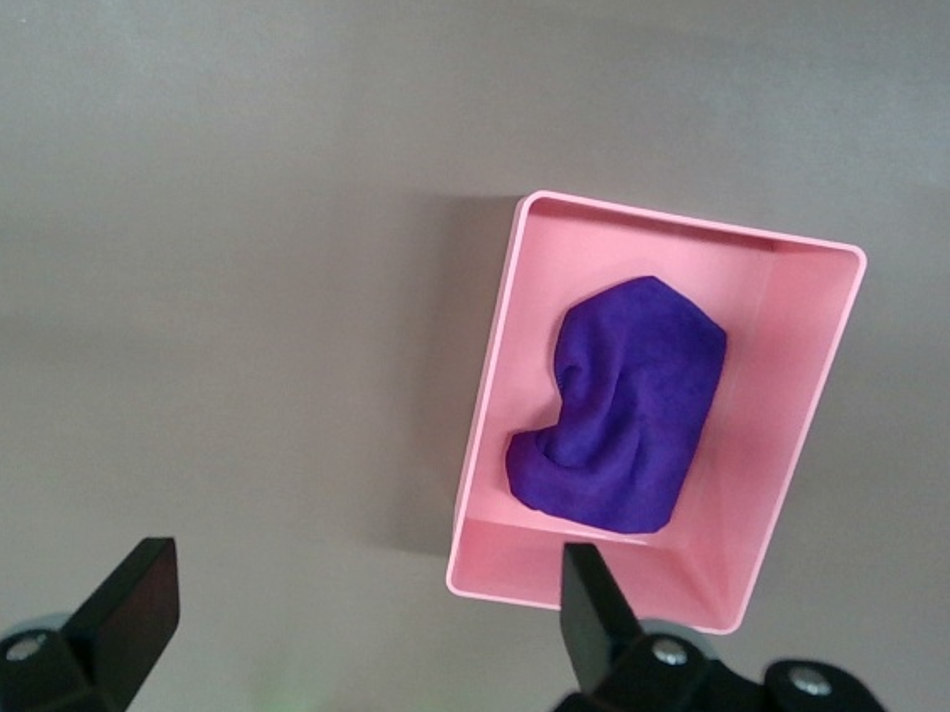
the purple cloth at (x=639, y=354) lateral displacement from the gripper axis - Right: 20.2 cm.
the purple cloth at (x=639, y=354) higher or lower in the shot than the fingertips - Higher.
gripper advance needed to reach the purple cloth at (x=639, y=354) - 39.3 cm.
